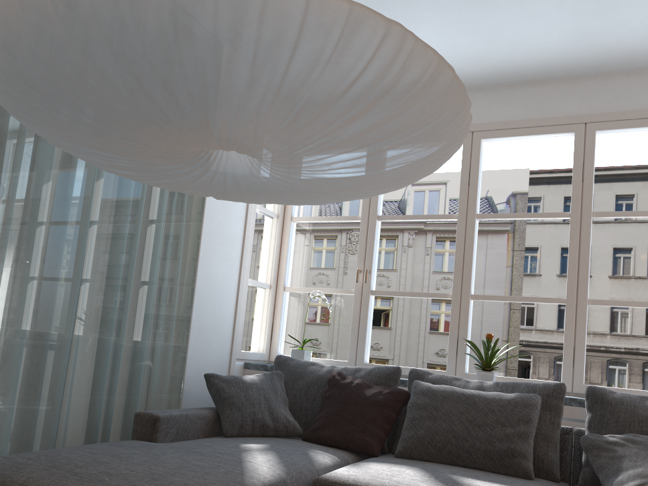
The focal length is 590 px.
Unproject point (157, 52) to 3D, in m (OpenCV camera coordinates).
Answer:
(-0.35, -0.40, 1.29)

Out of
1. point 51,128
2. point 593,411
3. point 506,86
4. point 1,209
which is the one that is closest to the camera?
point 51,128

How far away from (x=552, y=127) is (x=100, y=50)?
3.15 meters

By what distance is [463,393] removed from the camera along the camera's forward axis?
2953mm

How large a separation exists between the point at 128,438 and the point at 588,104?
3.33 m

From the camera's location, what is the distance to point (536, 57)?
364 centimetres

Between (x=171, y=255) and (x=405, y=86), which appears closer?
(x=405, y=86)

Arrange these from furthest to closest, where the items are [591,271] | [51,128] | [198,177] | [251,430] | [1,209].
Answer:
[591,271] → [251,430] → [1,209] → [198,177] → [51,128]

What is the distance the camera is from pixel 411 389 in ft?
10.5

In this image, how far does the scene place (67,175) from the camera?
2741mm

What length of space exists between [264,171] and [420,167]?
19.5 inches

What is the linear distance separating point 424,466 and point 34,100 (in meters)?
2.15

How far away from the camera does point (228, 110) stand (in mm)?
1450

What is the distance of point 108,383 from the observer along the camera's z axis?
9.62 ft

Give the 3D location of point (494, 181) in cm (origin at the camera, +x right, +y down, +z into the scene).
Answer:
(1691, -607, 5960)

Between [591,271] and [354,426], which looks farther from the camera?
[591,271]

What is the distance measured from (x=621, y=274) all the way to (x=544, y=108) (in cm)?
5505

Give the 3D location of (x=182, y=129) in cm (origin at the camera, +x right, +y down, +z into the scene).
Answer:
(-37, -29, 157)

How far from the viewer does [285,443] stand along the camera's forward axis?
2.95 meters

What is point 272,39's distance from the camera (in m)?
1.26

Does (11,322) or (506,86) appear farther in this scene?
(506,86)

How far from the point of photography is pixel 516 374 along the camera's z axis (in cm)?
5495

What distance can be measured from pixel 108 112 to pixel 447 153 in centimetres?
97
